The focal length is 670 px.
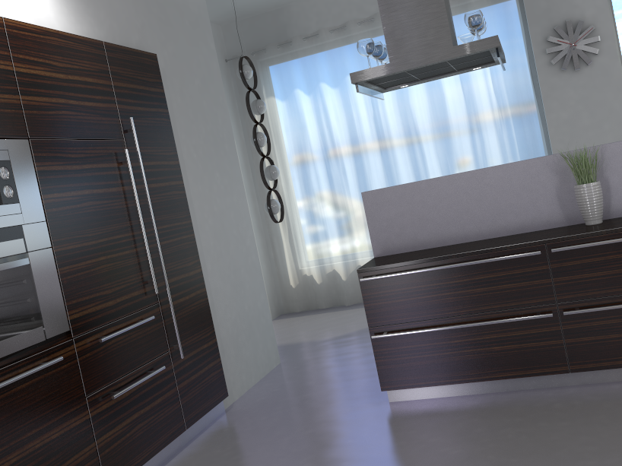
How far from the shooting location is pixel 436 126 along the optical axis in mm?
7160

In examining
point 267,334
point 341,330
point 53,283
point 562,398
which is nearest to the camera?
point 53,283

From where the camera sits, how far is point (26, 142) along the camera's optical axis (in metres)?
3.26

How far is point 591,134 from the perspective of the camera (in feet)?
21.8

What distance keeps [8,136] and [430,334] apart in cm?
251

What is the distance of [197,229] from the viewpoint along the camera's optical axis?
189 inches

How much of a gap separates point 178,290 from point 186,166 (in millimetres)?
976

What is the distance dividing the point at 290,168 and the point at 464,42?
3237 mm

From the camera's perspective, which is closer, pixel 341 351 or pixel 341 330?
pixel 341 351

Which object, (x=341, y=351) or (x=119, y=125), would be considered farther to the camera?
(x=341, y=351)

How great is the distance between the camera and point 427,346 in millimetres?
4015

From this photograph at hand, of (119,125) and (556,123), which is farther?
(556,123)

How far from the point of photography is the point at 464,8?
6.96 m

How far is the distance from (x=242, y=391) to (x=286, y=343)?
4.76 feet

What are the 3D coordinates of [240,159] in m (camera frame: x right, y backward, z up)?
(-0.81, -7.79, 0.85)

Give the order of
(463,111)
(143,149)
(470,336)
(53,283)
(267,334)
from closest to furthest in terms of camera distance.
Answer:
(53,283), (470,336), (143,149), (267,334), (463,111)

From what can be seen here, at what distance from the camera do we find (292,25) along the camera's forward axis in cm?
764

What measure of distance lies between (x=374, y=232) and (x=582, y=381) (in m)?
1.56

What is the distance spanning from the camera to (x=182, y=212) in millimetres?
4525

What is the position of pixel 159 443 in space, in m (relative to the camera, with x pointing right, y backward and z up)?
(-0.86, -3.86, -1.19)

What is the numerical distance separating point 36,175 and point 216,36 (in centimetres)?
488

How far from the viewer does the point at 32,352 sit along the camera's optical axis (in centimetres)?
310

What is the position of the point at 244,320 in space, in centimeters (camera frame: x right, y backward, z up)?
(-52, -526, -68)
